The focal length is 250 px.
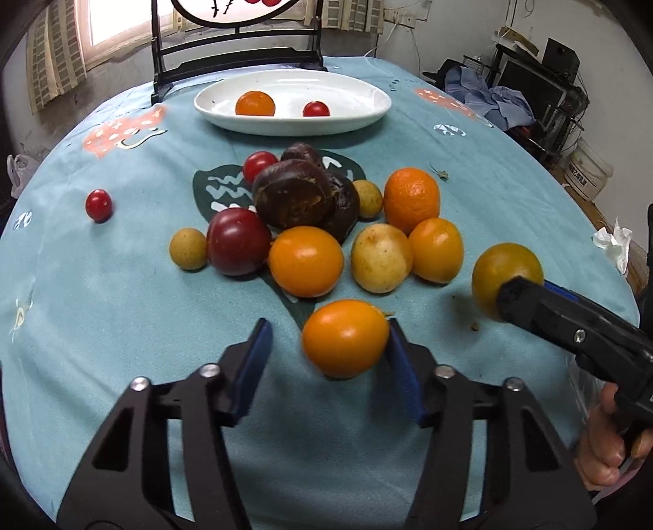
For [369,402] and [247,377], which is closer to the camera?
[247,377]

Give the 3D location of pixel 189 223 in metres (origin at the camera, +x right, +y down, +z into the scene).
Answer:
(-0.099, -0.026, 0.162)

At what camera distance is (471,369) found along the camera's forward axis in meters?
0.115

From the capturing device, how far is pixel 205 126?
0.808ft

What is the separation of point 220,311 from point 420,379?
10.5 centimetres

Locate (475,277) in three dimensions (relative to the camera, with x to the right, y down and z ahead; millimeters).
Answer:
(70, 9, 103)

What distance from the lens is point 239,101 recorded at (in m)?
0.214

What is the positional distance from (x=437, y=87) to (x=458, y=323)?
4.429 feet

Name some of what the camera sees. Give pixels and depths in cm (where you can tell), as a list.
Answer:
- white oval plate (359,102): 31.5 cm
- yellow-green fruit (504,269): 8.9 cm
- lone cherry tomato (98,205)
- red plum (239,241): 12.1 cm
- smooth orange fruit (345,338): 9.6 cm
- mandarin (255,103): 21.6 cm

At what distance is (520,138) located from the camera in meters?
0.694

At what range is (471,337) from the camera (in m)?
0.128

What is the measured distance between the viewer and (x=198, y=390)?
0.063m

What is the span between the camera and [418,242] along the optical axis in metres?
0.135

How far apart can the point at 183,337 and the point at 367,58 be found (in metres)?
0.825

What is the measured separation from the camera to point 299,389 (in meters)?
0.107

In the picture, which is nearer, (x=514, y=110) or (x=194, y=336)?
(x=194, y=336)

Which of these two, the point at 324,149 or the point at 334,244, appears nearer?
the point at 334,244

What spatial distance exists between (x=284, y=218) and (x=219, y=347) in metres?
0.075
